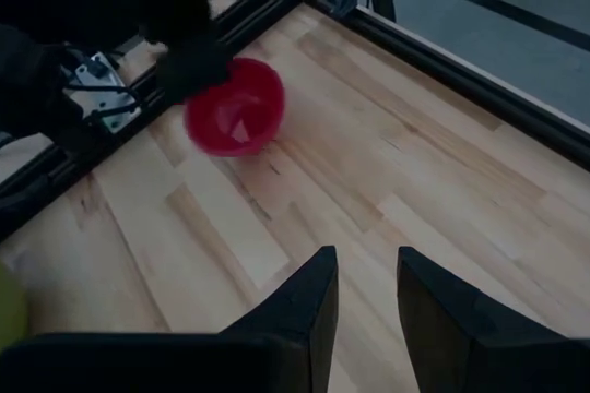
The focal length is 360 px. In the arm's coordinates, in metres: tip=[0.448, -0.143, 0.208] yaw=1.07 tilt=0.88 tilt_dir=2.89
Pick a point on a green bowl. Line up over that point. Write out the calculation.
Green bowl: pixel (4, 306)
Where the gripper would land: (421, 338)
Gap right in the image ≈ -0.391 m
Gap up in the image ≈ 0.032 m
Image right, in the arm's axes = (cos(yaw), sin(yaw)) = (cos(1.07), sin(1.07)) = (0.480, 0.877)
Image up, in the arm's axes = (-sin(yaw), cos(yaw)) = (-0.877, 0.480)
Move = gap right · image right + gap up · image up = -0.391 · (0.480, 0.877) + 0.032 · (-0.877, 0.480) = (-0.216, -0.328) m
New position = tip + move = (0.448, -0.143) + (-0.216, -0.328) = (0.232, -0.471) m
Distance to move = √((-0.216)² + (-0.328)²) = 0.393 m
Already lined up (within 0.02 m)? 0.393 ≥ 0.02, so no
